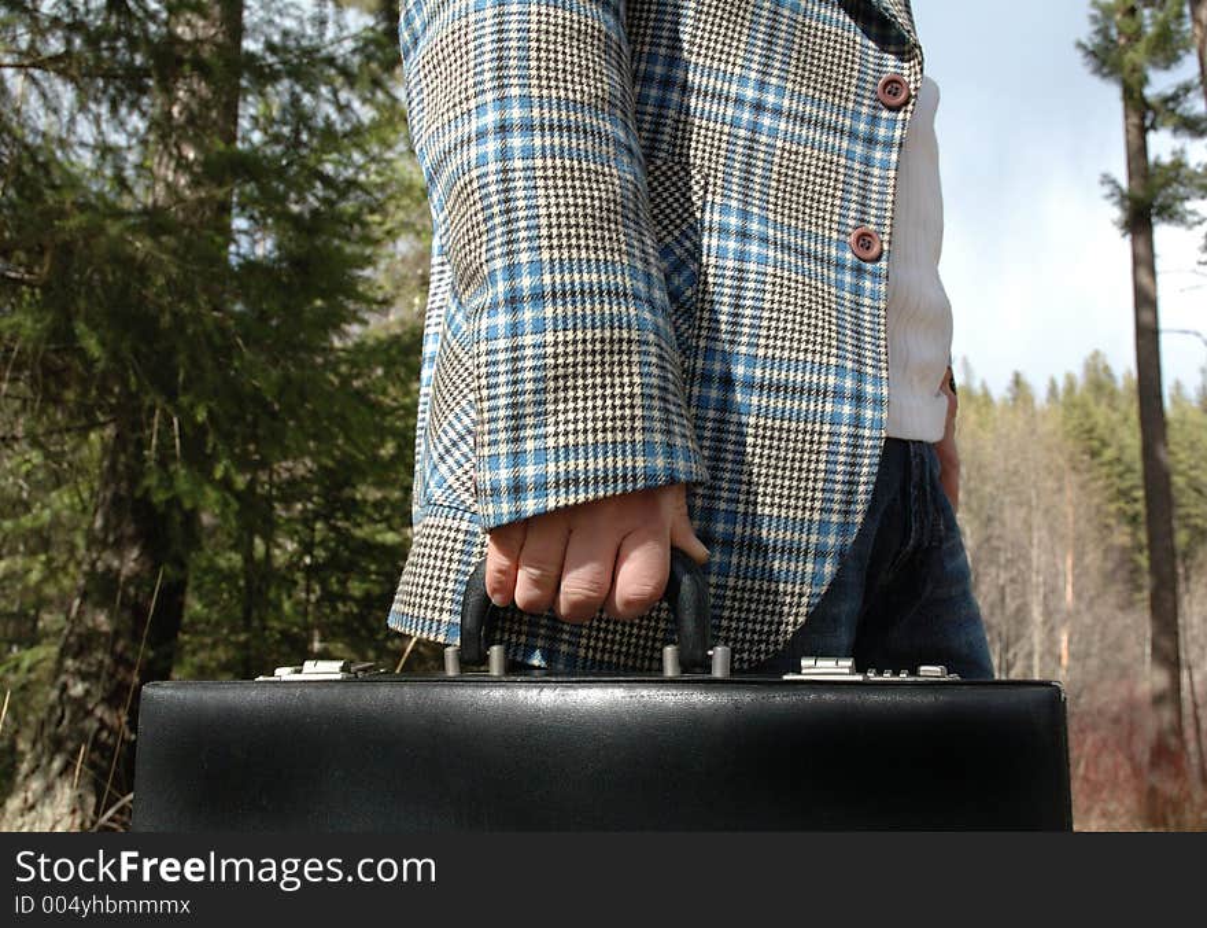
Prompt: distance the white ribbed sweater @ (916, 286) and the silver latch @ (871, 674)
A: 18.3 cm
B: 43.8 cm
C: 67.9 cm
D: 28.3 cm
Response: D

Prompt: Give me the longest visible dimension of the silver latch @ (871, 674).
A: 3.9 cm
B: 8.0 cm
Response: B

Prompt: Need to know the nearer one: the briefcase handle @ (675, 597) or the white ribbed sweater @ (916, 286).
A: the white ribbed sweater
B: the briefcase handle
Response: B

Prompt: Please give distance of the black briefcase @ (606, 744) from the blue jeans @ (899, 581).
A: 47.4 cm
B: 30.9 cm
Response: B

Prompt: closer to camera: the black briefcase @ (606, 744) or the blue jeans @ (899, 581)?
A: the black briefcase
B: the blue jeans
Response: A

Prompt: longest dimension the briefcase handle @ (675, 597)
A: 11.7 cm
B: 23.7 cm
Response: A

